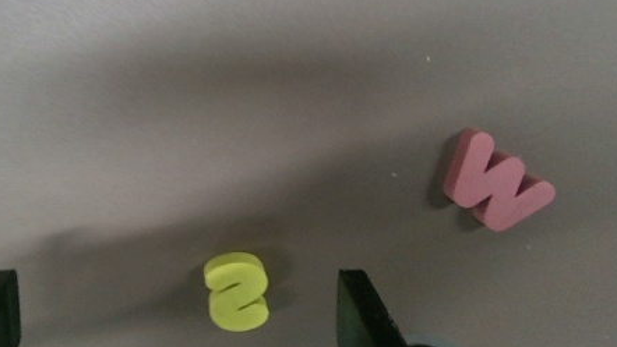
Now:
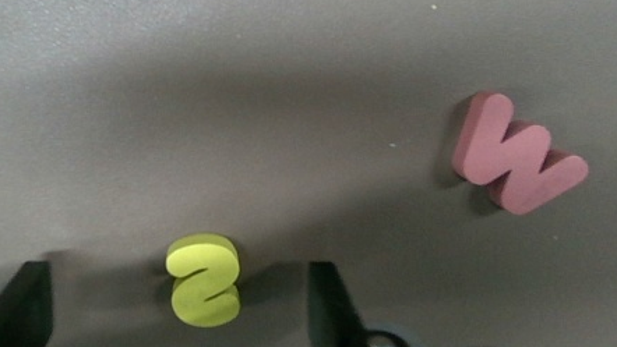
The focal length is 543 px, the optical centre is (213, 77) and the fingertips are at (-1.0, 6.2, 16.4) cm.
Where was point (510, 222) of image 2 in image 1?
[492, 237]
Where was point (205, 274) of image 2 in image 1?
[239, 287]
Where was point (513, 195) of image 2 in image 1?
[494, 215]
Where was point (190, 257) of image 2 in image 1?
[226, 274]
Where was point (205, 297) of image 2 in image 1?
[239, 307]
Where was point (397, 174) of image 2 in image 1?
[397, 198]
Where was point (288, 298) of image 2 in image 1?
[309, 303]
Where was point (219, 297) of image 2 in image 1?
[250, 306]
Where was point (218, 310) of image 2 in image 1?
[249, 317]
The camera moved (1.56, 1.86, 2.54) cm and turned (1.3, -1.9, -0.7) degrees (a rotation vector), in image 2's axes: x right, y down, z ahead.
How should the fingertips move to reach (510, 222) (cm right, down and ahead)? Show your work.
Match in image 1: (492, 237)
Lens distortion: small
Without the rotation = (492, 237) rotated by (-1.3, 1.9, 0.7) degrees = (515, 257)
Parallax in y = 257 − 222 = 35 px
Pixels from centre = 257 − 77 = 180 px
Depth = (focal length × move down − pixels from centre × move ahead) ÷ parallax = (543 × 1.86 − 180 × 2.54) ÷ 35 = (1009.98 − 457.2) ÷ 35 = 552.78 ÷ 35 = 15.8 cm
Right of the camera = (x − centre x) × depth ÷ focal length = (510 − 213) × 15.8 ÷ 543 = 8.6 cm
Down from the camera = (y − centre y) × depth ÷ focal length = (222 − 77) × 15.8 ÷ 543 = 4.2 cm
From the fingertips = (right, down, depth) − fingertips = (8.6, 4.2, 15.8) − (-1.0, 6.2, 16.4) = (9.6, -2.0, -0.6) cm
Would the fingertips close on that exact spot? no
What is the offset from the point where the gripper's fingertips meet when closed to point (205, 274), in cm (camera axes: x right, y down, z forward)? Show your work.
Match in image 1: (239, 287)
Lens distortion: small
Without the rotation = (239, 287) rotated by (-1.3, 1.9, 0.7) degrees = (255, 302)
Parallax in x = 255 − 205 = 50 px
Pixels from centre = 255 − 213 = 42 px
Depth = (focal length × move right − pixels from centre × move ahead) ÷ parallax = (543 × 1.56 − 42 × 2.54) ÷ 50 = (847.08 − 106.68) ÷ 50 = 740.4 ÷ 50 = 14.8 cm
Right of the camera = (x − centre x) × depth ÷ focal length = (205 − 213) × 14.8 ÷ 543 = -0.2 cm
Down from the camera = (y − centre y) × depth ÷ focal length = (274 − 77) × 14.8 ÷ 543 = 5.4 cm
From the fingertips = (right, down, depth) − fingertips = (-0.2, 5.4, 14.8) − (-1.0, 6.2, 16.4) = (0.8, -0.8, -1.6) cm
Would the fingertips close on that exact spot? yes
